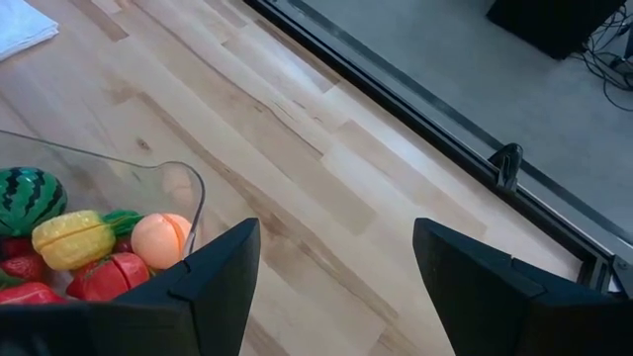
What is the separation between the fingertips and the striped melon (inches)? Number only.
11.4
